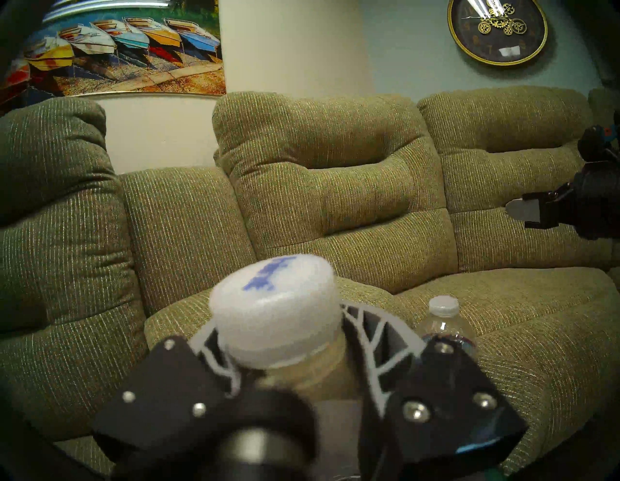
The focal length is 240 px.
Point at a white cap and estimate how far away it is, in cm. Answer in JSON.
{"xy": [444, 306], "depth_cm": 20.4}
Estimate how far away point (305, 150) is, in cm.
66.0
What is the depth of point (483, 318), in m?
0.42
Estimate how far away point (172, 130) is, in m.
0.80
